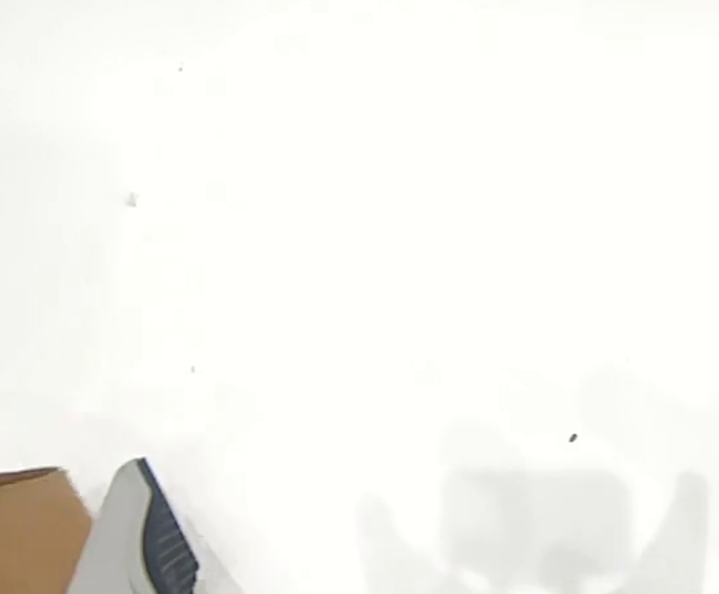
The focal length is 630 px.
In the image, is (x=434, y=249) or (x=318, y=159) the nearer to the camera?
(x=434, y=249)

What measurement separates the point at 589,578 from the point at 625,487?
0.036 meters

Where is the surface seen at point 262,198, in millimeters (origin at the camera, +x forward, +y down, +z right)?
(323, -46, -42)

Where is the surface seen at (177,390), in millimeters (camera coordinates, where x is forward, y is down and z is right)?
(294, 42, -80)

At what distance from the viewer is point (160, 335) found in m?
0.310

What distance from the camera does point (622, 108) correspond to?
27.5 cm

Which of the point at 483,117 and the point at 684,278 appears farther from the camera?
the point at 483,117

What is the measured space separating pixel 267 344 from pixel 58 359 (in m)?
0.116

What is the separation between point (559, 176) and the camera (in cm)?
27.1

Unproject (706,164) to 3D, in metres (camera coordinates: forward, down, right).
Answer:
(0.250, -0.055, 0.143)

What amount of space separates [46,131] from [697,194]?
35.2cm

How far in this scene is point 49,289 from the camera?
34.8 centimetres

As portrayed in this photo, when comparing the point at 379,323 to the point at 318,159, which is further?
the point at 318,159

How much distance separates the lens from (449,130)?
30.1 centimetres

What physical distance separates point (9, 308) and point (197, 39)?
0.582ft

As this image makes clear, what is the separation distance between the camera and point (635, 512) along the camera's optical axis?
203 mm

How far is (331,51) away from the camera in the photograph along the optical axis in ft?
1.138

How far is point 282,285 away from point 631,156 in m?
0.161

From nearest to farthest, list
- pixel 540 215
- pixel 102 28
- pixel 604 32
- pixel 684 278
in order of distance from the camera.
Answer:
1. pixel 684 278
2. pixel 540 215
3. pixel 604 32
4. pixel 102 28

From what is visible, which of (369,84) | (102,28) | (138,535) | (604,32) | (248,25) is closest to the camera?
(138,535)

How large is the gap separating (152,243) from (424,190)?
14.1 cm

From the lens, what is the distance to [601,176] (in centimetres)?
26.5

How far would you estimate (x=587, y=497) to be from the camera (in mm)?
211
